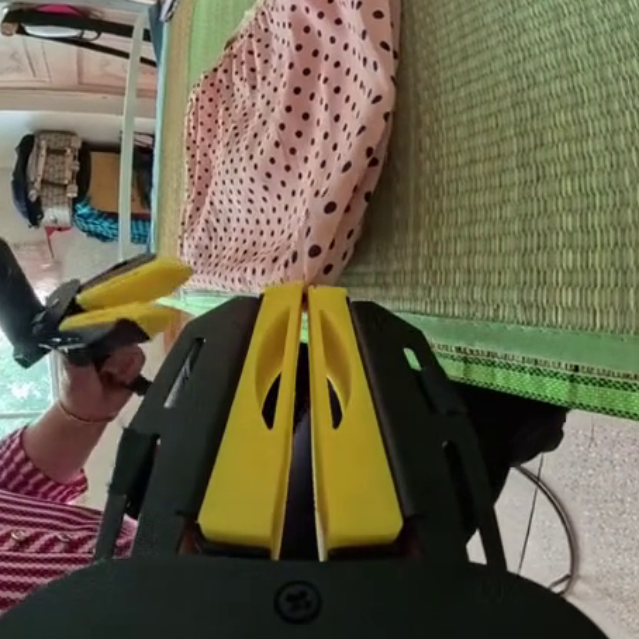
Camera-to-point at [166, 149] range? 36.1 inches
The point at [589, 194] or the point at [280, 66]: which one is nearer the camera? the point at [589, 194]
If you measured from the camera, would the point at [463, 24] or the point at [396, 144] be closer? the point at [463, 24]
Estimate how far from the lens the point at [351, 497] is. 2.7 inches
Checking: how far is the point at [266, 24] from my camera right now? 15.1 inches
